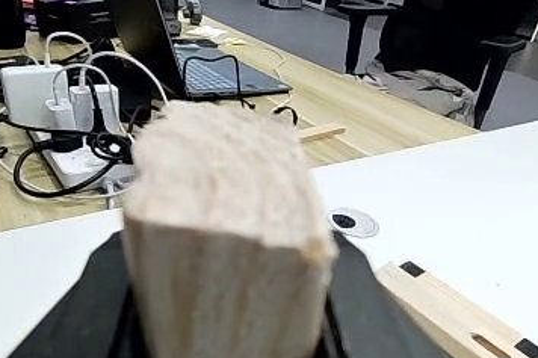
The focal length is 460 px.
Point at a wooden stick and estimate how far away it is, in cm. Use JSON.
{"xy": [228, 249], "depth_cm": 5.6}
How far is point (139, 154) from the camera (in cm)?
6.7
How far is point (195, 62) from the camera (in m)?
1.005
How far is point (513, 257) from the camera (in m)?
0.501
